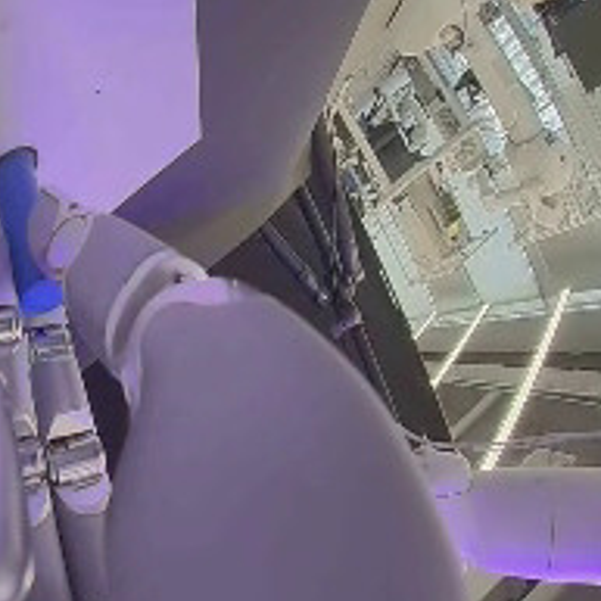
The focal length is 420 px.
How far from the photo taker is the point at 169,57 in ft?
0.508

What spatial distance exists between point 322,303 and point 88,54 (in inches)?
24.15

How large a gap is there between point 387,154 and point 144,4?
3905 mm

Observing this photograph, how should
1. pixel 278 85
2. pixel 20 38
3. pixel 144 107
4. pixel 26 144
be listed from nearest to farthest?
1. pixel 20 38
2. pixel 26 144
3. pixel 144 107
4. pixel 278 85

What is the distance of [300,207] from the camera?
807mm

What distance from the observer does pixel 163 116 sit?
0.618ft

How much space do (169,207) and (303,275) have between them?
0.421 m

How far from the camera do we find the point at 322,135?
2.148ft

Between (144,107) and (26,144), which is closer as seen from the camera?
(26,144)

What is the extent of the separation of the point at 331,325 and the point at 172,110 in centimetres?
54.4

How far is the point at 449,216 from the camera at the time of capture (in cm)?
398.2

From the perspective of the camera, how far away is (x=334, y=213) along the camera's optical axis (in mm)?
697

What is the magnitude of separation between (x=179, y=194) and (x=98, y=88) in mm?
164

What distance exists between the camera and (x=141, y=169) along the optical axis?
0.215 metres

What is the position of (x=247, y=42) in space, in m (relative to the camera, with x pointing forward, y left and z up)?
(0.194, 0.020, 0.101)

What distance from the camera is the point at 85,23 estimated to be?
0.104m

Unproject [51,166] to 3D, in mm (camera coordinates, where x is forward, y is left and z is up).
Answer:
(141, 93, 45)

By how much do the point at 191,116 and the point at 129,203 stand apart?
0.200 ft

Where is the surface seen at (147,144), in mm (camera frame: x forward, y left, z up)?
(197, 73, 64)

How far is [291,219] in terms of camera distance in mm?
772

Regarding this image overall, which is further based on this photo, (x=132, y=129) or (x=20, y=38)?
(x=132, y=129)

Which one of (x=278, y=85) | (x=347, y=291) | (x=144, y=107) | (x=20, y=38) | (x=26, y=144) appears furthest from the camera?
(x=347, y=291)

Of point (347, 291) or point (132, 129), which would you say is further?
point (347, 291)
